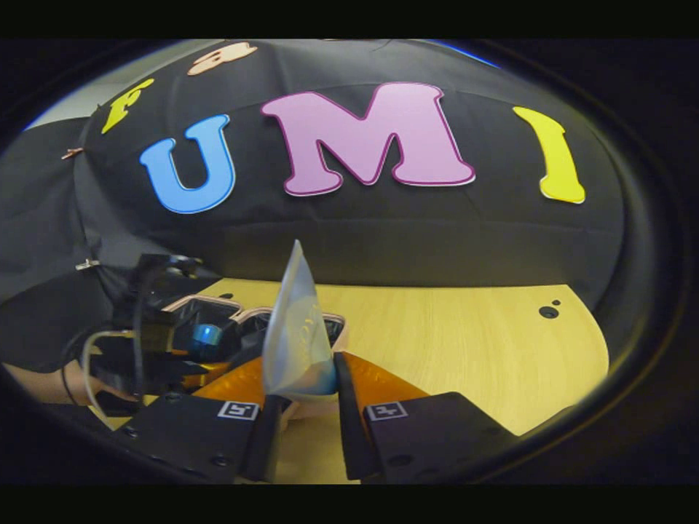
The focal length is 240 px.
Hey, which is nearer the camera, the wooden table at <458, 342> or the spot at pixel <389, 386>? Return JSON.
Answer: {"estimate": "spot at pixel <389, 386>"}
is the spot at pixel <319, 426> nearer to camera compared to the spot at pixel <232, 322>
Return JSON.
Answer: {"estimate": true}
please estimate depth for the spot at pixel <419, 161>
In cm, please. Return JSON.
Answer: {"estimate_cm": 38.3}
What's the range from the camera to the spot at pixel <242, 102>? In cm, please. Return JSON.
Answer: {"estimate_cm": 37.6}
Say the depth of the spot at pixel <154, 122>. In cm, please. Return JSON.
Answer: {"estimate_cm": 33.1}
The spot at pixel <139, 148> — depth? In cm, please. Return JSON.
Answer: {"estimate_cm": 34.7}
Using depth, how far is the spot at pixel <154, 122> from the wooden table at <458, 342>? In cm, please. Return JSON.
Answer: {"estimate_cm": 90.7}
